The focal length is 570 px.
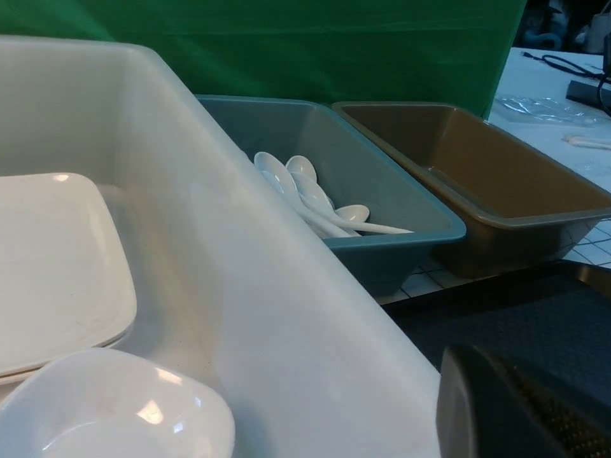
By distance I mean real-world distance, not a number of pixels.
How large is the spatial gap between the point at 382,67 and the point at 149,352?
50.1 cm

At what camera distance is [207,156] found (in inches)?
16.62

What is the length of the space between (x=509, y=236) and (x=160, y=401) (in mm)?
373

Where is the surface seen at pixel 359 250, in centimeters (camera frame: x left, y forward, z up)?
(-4.3, 46.2, -1.8)

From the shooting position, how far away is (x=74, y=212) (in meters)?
0.51

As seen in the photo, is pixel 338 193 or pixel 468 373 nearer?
pixel 468 373

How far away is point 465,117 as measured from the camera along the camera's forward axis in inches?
32.32

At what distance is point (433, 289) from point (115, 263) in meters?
0.31

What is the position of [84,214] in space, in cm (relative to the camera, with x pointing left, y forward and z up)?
(19.9, 50.9, 1.3)

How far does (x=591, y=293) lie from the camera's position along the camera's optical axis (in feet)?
2.06

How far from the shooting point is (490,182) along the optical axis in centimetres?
78.9

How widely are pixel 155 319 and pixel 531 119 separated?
3.142ft

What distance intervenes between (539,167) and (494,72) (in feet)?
0.63

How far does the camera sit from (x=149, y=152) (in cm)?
52.6

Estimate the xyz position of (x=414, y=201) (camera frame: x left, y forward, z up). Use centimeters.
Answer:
(-10.7, 57.4, 2.7)

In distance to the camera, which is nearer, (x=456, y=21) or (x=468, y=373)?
(x=468, y=373)

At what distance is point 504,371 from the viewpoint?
103mm

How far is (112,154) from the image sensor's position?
59.4 centimetres

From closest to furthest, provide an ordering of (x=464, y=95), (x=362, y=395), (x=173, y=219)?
(x=362, y=395) < (x=173, y=219) < (x=464, y=95)

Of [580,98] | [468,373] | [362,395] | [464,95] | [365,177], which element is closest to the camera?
[468,373]

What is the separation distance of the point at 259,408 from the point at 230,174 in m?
0.16

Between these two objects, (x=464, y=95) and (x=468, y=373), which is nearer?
(x=468, y=373)

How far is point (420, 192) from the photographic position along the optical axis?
1.870 feet
